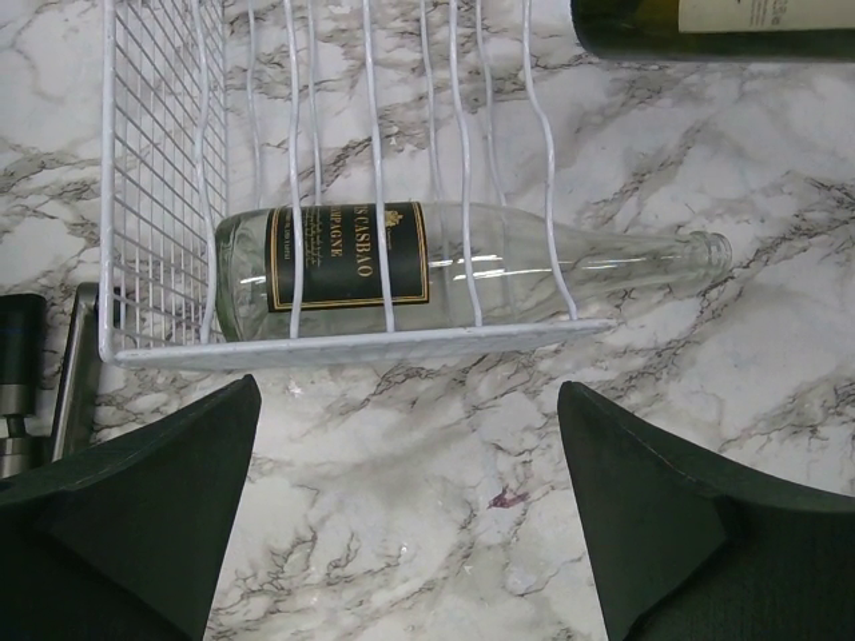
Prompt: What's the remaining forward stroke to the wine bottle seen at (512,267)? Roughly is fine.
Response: around 7 in

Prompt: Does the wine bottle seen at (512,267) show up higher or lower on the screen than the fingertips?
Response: higher

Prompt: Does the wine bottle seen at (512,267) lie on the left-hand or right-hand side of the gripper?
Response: right

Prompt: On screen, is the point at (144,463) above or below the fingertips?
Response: below

